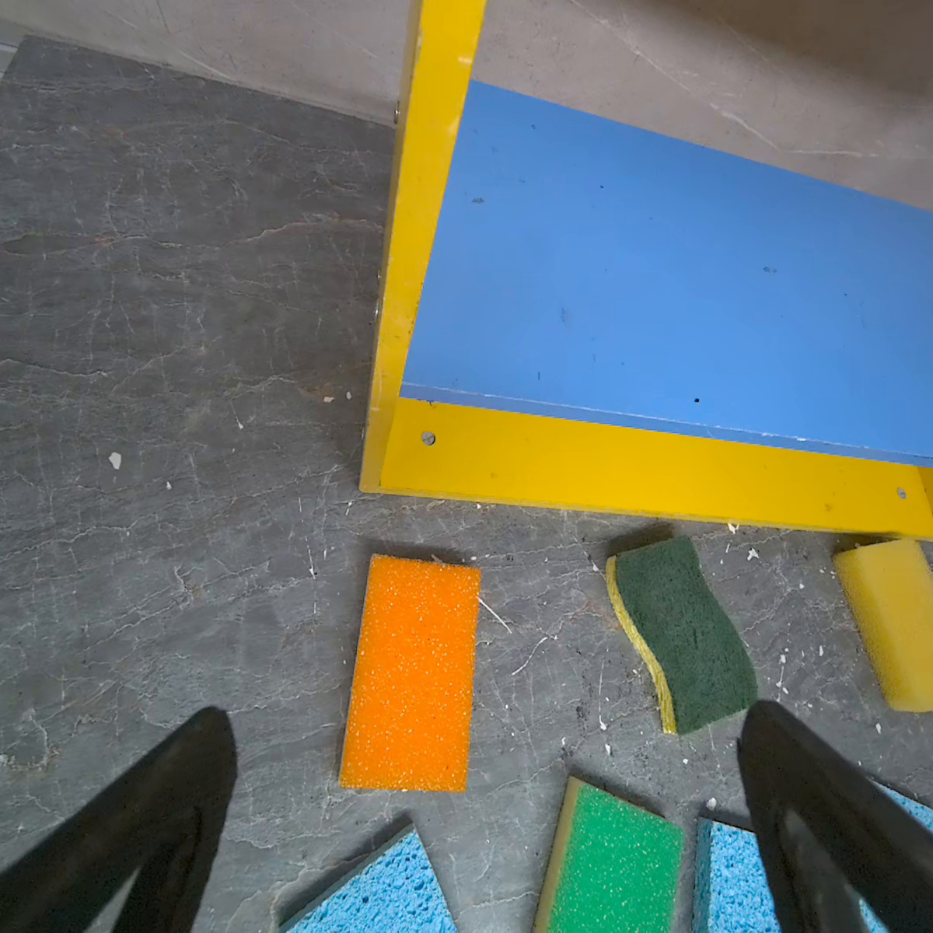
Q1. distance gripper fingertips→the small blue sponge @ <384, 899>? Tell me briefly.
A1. About 0.240m from the small blue sponge @ <384, 899>.

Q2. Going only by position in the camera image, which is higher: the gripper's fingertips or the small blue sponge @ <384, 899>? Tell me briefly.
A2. The gripper's fingertips are higher in the camera image.

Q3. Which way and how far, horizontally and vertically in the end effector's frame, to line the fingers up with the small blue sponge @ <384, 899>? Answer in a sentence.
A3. You'd move 0.053m to the left and 0.222m down.

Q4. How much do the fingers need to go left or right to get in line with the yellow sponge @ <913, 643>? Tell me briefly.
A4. Roughly 0.315m to the right.

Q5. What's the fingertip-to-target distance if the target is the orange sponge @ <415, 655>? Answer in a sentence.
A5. I'd put it at 0.220m.

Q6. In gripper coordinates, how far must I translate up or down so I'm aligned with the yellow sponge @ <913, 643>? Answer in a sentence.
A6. The gripper should go 0.210m down.

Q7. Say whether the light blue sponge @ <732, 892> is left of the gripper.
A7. No.

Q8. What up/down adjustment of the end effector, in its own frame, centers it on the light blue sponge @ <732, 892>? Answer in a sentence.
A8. You'd move 0.265m down.

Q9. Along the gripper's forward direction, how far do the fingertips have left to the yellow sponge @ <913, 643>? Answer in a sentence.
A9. I'd say 0.222m.

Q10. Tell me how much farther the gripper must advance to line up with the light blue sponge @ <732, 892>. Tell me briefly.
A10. 0.099m in the pointing direction.

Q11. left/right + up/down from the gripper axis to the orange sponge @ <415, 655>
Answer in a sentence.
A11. It's 0.043m to the left and 0.149m down.

